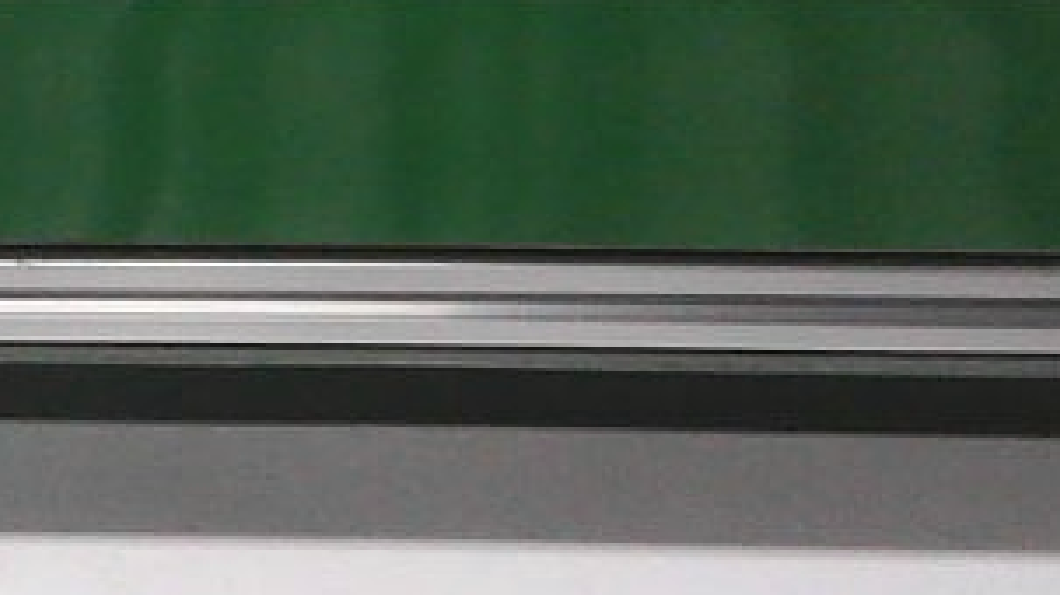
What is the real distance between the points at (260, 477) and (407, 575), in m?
0.048
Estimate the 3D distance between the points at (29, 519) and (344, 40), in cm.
15.4
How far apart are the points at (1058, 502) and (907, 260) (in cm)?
7.6
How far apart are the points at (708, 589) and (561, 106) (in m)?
0.120
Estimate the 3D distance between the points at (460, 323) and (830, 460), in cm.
10.3
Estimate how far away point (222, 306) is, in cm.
36.5
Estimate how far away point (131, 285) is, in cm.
36.6
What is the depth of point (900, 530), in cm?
37.7
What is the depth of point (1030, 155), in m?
0.387
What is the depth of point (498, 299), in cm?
36.1
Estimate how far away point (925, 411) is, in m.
0.417
